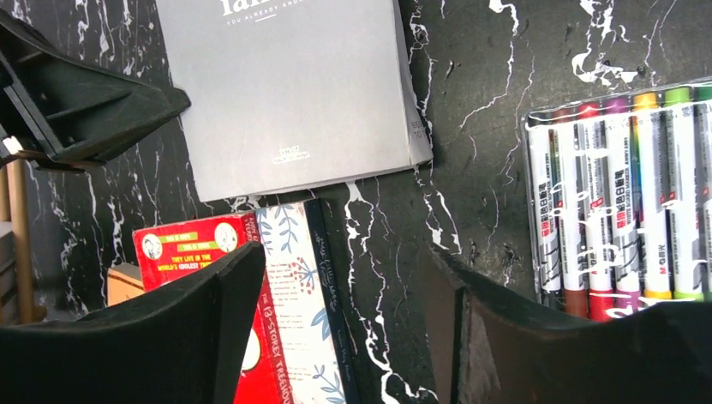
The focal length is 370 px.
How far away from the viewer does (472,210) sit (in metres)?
0.24

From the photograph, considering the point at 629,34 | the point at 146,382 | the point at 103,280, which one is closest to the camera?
the point at 146,382

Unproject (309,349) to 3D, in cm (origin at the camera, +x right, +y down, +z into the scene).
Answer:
(-3.6, 11.5, 28.7)

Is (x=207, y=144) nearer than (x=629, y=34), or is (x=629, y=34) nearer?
(x=629, y=34)

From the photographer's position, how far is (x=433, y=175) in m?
0.25

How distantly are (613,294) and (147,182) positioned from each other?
41.4cm

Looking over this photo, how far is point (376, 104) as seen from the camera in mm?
220

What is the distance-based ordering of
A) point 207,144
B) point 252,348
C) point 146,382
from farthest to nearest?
point 252,348 > point 207,144 > point 146,382

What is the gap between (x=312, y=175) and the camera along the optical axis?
240mm

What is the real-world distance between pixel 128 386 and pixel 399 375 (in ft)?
0.83

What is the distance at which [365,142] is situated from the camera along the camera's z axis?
226mm

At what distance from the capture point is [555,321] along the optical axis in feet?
0.22

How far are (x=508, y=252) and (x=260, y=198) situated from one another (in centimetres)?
19.9

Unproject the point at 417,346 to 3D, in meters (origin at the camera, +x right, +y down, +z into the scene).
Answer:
(0.045, 0.106, 0.270)

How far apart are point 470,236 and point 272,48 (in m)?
0.17

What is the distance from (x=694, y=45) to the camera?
0.585ft

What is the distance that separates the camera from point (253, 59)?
0.787 ft

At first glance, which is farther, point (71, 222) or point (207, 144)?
point (71, 222)

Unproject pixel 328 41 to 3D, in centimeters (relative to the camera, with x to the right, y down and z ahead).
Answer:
(-1.6, -9.7, 22.5)

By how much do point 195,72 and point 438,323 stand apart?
230mm

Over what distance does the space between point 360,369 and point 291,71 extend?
229 millimetres

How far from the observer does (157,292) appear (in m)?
0.09
